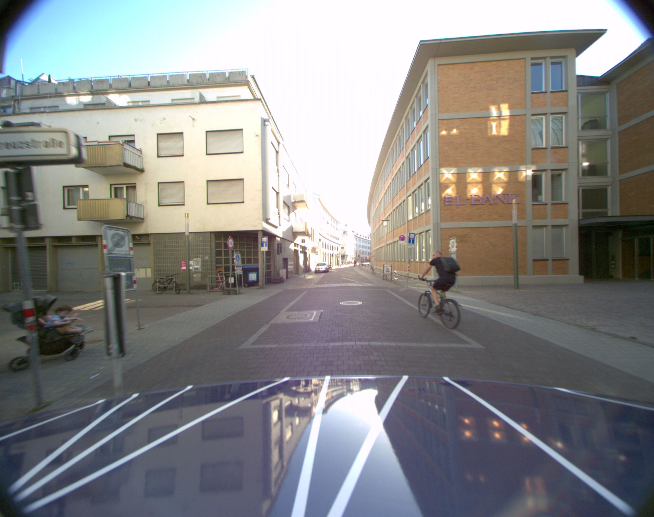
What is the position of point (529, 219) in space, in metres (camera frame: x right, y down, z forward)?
(11.56, -2.37, 13.19)

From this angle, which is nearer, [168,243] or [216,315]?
[216,315]

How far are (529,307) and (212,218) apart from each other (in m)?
16.1

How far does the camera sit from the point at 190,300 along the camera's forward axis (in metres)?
11.1

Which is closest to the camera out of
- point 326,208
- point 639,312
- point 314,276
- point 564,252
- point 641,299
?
point 639,312

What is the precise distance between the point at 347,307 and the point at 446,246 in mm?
8629

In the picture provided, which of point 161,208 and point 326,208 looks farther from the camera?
point 326,208

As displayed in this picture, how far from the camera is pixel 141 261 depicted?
49.6ft

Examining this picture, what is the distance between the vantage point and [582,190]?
52.0 ft

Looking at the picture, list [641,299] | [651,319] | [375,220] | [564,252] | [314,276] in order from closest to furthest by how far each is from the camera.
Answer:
[651,319] < [641,299] < [564,252] < [314,276] < [375,220]

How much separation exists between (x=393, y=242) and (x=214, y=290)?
17480mm

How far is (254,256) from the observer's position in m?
16.4

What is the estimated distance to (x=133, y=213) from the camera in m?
13.9

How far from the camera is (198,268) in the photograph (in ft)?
47.4

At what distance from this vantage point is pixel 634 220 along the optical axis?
12106 mm

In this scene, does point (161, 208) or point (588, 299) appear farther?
point (161, 208)

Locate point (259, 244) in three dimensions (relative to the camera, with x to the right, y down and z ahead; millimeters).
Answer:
(-4984, -1199, 16610)

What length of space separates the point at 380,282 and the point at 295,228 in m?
10.2

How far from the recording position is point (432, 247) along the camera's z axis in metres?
13.6

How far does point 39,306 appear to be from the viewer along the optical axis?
3.97 meters

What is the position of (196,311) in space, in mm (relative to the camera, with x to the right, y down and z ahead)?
(-4909, 1873, 8530)

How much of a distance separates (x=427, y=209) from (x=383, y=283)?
19.8 ft

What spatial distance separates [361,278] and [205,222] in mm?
14011
